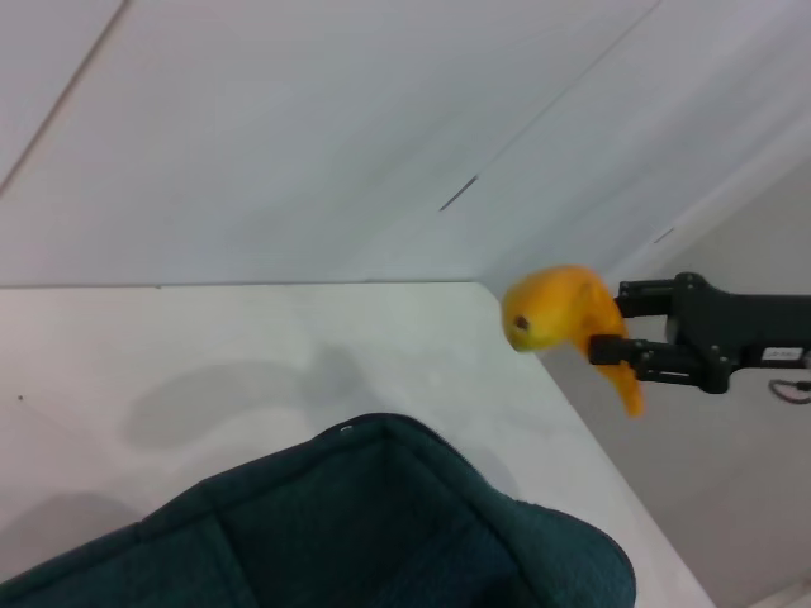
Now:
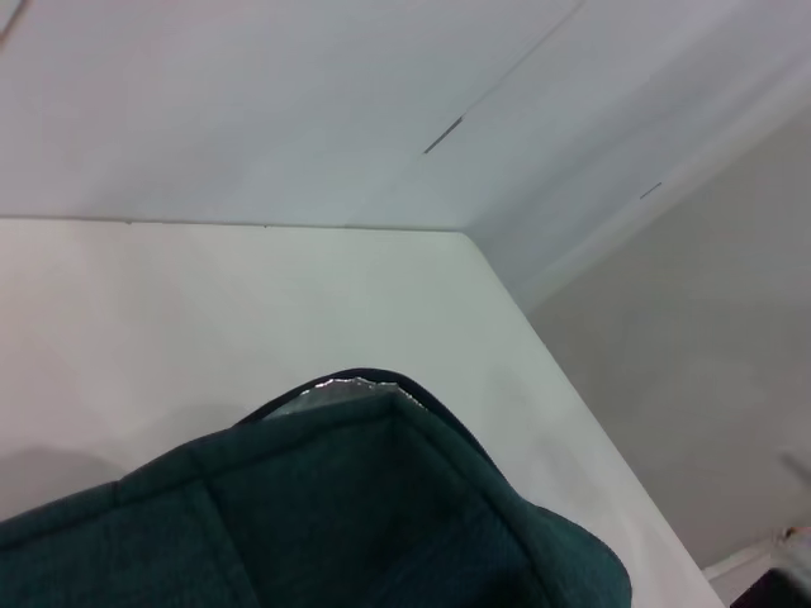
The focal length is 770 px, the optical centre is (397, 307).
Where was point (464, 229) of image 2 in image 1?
[480, 279]
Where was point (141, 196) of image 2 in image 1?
[168, 262]
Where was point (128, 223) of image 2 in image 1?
[156, 287]
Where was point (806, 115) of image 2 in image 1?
out of view
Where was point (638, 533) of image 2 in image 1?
[661, 584]
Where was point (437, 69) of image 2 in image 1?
[451, 132]
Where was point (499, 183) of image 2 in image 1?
[514, 234]
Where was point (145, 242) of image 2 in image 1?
[171, 304]
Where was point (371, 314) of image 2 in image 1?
[390, 367]
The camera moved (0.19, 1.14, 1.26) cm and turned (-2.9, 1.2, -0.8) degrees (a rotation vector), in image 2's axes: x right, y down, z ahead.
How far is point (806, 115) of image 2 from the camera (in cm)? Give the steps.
Match in image 1: out of view, so can't triangulate
Depth: about 130.2 cm
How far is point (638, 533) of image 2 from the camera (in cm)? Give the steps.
Match in image 1: (661, 584)
Lens distortion: small
With the camera's turn undone = (661, 584) rotated by (2.9, -1.2, 0.8) degrees = (635, 542)
Shift in y = 542 - 533 = 9 px, too small to triangulate
Depth: about 79.0 cm
